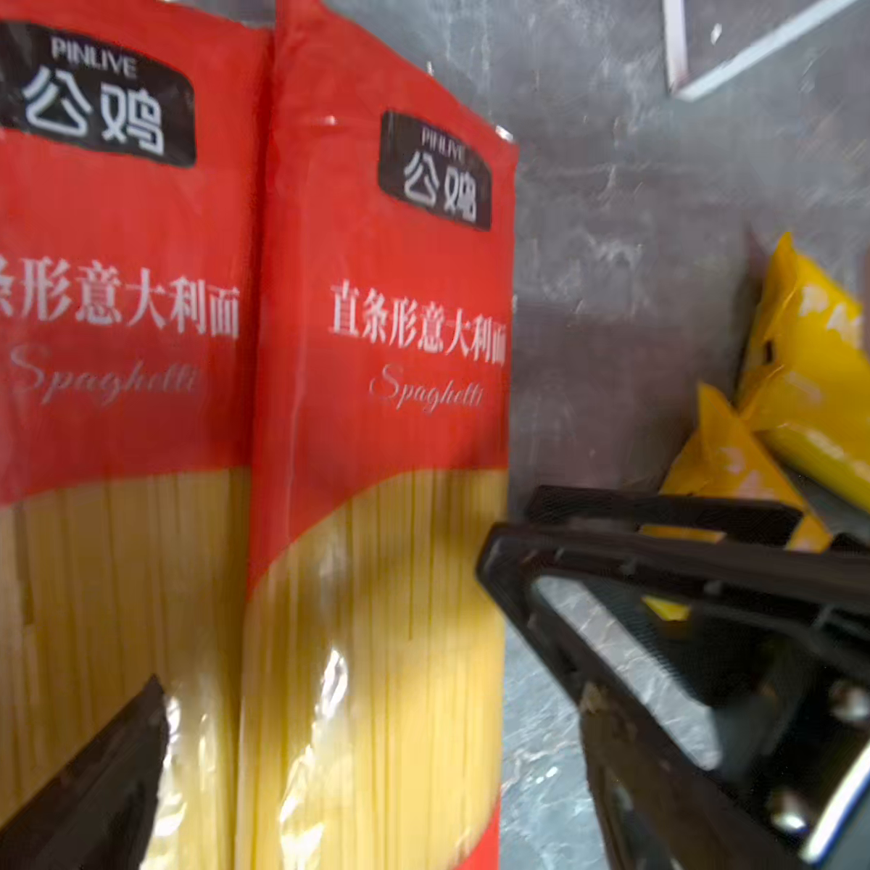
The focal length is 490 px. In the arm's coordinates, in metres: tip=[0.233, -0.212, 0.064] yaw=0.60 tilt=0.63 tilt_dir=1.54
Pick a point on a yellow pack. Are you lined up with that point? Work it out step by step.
Yellow pack: pixel (845, 424)
Going straight down, the gripper lands at: (325, 660)
Gap right in the picture: about 0.255 m
Gap up in the picture: about 0.057 m
Picture right, in the arm's axes = (cos(yaw), sin(yaw)) = (cos(0.60), sin(0.60)) = (0.825, 0.565)
Picture up, in the arm's axes = (-sin(yaw), cos(yaw)) = (-0.565, 0.825)
Move = gap right * picture right + gap up * picture up = 0.255 * (0.825, 0.565) + 0.057 * (-0.565, 0.825) = (0.178, 0.191) m
Target = tip + move = (0.233, -0.212) + (0.178, 0.191) = (0.411, -0.021) m
Distance to move = sqrt(0.178^2 + 0.191^2) = 0.261 m
Lined up (within 0.02 m)? 0.261 >= 0.02, so no
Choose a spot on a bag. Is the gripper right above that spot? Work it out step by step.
Bag: pixel (67, 128)
Going straight down, the gripper lands at: (325, 660)
Gap right in the picture: about -0.055 m
Gap up in the picture: about 0.108 m
Picture right, in the arm's axes = (cos(yaw), sin(yaw)) = (cos(0.60), sin(0.60)) = (0.825, 0.565)
Picture up, in the arm's axes = (-sin(yaw), cos(yaw)) = (-0.565, 0.825)
Move = gap right * picture right + gap up * picture up = -0.055 * (0.825, 0.565) + 0.108 * (-0.565, 0.825) = (-0.106, 0.058) m
Target = tip + move = (0.233, -0.212) + (-0.106, 0.058) = (0.127, -0.154) m
Distance to move = sqrt((-0.106)^2 + 0.058^2) = 0.121 m
Lined up (within 0.02 m)? 0.121 >= 0.02, so no
